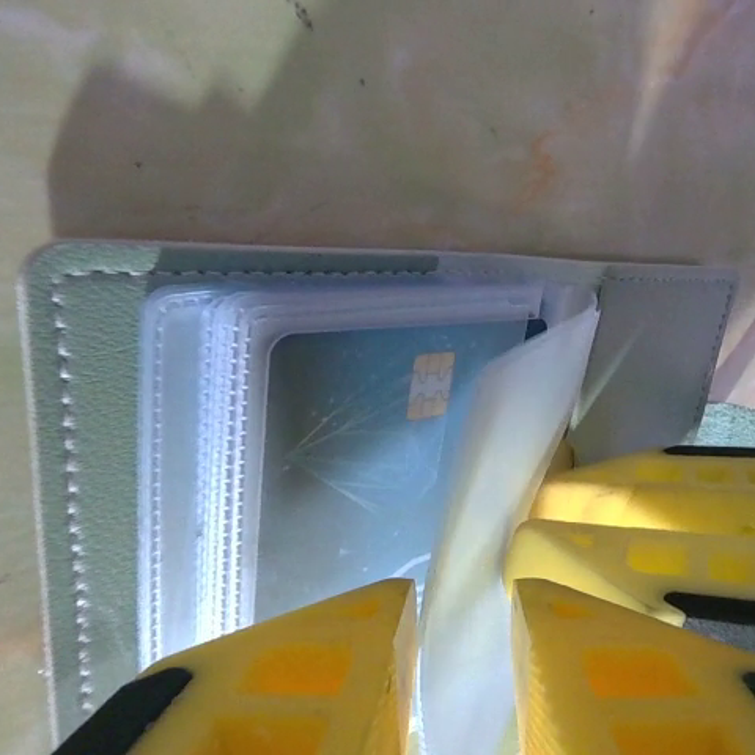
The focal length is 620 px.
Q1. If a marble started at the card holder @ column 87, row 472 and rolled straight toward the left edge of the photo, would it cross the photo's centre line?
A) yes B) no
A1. B

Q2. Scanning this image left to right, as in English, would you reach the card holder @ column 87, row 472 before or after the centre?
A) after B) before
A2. B

